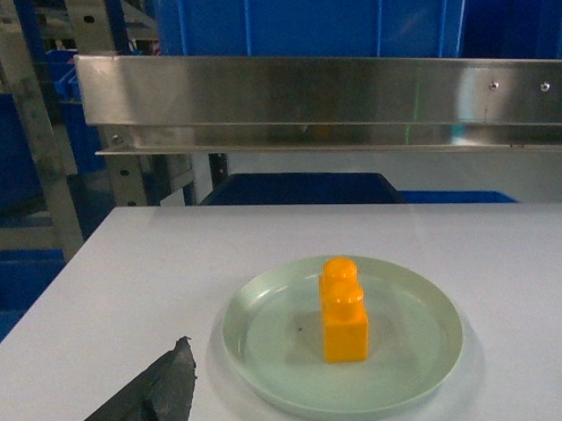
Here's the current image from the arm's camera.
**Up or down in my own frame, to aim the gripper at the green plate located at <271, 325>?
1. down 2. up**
1.

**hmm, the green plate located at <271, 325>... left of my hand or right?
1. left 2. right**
1.

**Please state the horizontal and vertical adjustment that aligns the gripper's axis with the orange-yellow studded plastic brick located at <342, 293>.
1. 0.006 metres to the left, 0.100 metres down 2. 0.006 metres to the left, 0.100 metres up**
1.

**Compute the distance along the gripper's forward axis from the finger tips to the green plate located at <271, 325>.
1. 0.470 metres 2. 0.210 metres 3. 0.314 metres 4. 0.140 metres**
2.

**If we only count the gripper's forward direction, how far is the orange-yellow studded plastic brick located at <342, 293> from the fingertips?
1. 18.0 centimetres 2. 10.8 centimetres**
1.

